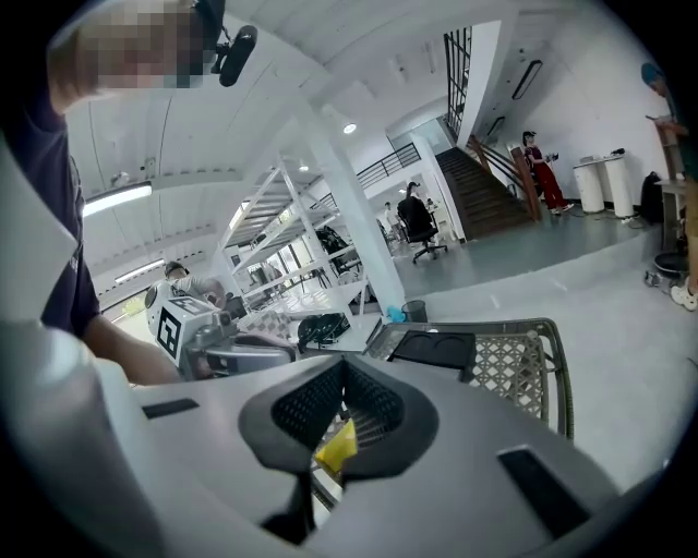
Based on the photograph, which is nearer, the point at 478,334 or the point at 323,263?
the point at 478,334

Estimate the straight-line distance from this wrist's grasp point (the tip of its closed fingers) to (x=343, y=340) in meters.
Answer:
1.67

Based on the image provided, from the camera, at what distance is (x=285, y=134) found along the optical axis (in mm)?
1584

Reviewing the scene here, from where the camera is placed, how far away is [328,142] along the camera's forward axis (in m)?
1.31

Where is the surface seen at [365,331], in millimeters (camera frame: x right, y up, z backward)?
(188, -578, -1651)

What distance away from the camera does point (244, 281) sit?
17.539 feet

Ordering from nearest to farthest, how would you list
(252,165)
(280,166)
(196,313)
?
(196,313), (280,166), (252,165)

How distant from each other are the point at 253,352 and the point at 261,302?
5.91 meters

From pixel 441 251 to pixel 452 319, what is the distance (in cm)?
167.5

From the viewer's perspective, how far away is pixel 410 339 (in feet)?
1.50

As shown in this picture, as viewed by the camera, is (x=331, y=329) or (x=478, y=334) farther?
(x=331, y=329)

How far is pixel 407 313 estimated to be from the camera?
59.00 inches

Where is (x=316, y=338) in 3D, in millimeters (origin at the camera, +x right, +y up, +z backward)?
(-348, -705, -1780)

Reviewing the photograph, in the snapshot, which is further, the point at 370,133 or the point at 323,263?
the point at 370,133

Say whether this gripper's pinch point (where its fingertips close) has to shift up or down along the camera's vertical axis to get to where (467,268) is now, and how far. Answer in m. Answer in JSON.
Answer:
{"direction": "up", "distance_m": 0.139}

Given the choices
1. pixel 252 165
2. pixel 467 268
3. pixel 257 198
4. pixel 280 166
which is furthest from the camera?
pixel 252 165

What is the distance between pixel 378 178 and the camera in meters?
6.42

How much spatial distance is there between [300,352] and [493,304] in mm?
2195

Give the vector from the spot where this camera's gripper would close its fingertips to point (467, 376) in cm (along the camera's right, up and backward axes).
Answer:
(27.3, -17.1, -18.0)

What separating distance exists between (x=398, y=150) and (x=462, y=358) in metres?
7.87

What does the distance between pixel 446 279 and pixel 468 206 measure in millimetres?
2406

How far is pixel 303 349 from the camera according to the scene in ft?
6.27

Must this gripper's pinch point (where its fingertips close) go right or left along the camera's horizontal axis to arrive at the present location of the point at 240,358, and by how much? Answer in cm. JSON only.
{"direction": "left", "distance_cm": 11.5}

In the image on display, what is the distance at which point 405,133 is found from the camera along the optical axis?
5.82 metres

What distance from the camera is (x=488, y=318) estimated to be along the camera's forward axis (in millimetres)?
1217

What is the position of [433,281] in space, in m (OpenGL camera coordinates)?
(0.995, -0.066, -1.787)

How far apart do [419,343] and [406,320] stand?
111.1cm
